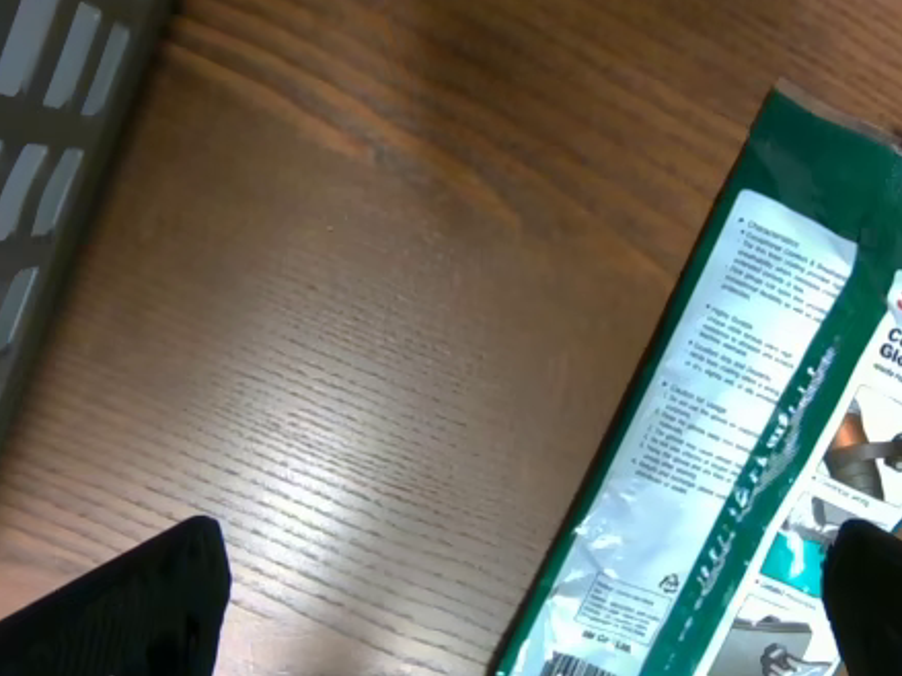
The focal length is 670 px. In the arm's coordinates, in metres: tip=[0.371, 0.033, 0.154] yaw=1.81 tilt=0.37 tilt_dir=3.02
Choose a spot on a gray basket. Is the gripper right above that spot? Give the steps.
Gray basket: pixel (7, 31)
Spot straight below the gripper: (459, 362)
Offset right in the image ≈ -0.097 m
Offset up in the image ≈ 0.087 m
Image right, in the arm's axes = (cos(yaw), sin(yaw)) = (cos(1.81), sin(1.81)) = (-0.237, 0.972)
Image up, in the arm's axes = (-sin(yaw), cos(yaw)) = (-0.972, -0.237)
Move = offset right × image right + offset up × image up = -0.097 × (-0.237, 0.972) + 0.087 × (-0.972, -0.237) = (-0.062, -0.115) m
Target = tip + move = (0.371, 0.033) + (-0.062, -0.115) = (0.309, -0.082) m
Distance to move = √((-0.062)² + (-0.115)²) = 0.131 m
Lined up (within 0.02 m)? 0.131 ≥ 0.02, so no
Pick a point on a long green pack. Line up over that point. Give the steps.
Long green pack: pixel (866, 276)
Spot straight below the gripper: (459, 362)
Offset right in the image ≈ 0.154 m
Offset up in the image ≈ 0.035 m
Image right, in the arm's axes = (cos(yaw), sin(yaw)) = (cos(1.81), sin(1.81)) = (-0.237, 0.972)
Image up, in the arm's axes = (-sin(yaw), cos(yaw)) = (-0.972, -0.237)
Move = offset right × image right + offset up × image up = 0.154 × (-0.237, 0.972) + 0.035 × (-0.972, -0.237) = (-0.071, 0.141) m
Target = tip + move = (0.371, 0.033) + (-0.071, 0.141) = (0.300, 0.174) m
Distance to move = √((-0.071)² + 0.141²) = 0.158 m
Lined up to begin with (within 0.02 m)? 0.158 ≥ 0.02, so no
